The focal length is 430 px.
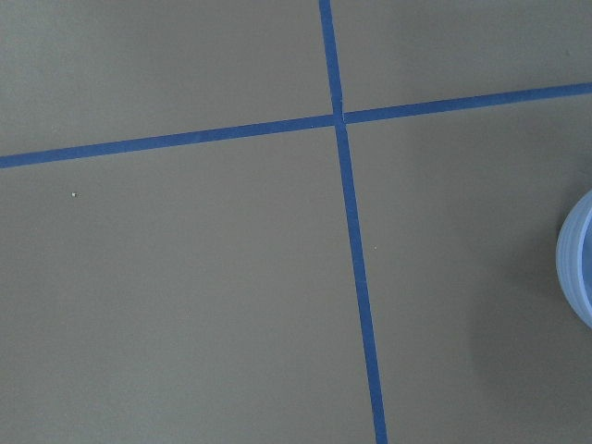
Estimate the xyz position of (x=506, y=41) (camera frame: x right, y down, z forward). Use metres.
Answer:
(0.183, -0.159, 0.371)

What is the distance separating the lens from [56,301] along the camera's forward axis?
14.60 inches

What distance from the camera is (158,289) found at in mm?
371

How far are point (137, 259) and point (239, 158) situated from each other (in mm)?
124

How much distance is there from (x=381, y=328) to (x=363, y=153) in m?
0.15

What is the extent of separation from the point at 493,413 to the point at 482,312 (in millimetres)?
89

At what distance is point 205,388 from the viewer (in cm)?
37.1

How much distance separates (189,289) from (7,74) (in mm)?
245

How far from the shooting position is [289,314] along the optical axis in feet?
1.22

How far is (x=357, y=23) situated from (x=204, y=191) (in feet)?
0.64

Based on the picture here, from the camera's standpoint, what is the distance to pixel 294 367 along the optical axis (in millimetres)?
371

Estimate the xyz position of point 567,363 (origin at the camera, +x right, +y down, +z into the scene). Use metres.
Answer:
(0.236, 0.121, 0.372)

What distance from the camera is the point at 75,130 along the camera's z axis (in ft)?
1.22

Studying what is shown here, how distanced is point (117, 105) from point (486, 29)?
326mm

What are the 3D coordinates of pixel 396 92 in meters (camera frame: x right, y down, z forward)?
(0.087, -0.113, 0.371)

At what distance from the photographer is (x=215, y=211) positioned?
37.1 centimetres

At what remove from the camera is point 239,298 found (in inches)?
14.61

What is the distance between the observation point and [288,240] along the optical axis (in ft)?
1.22
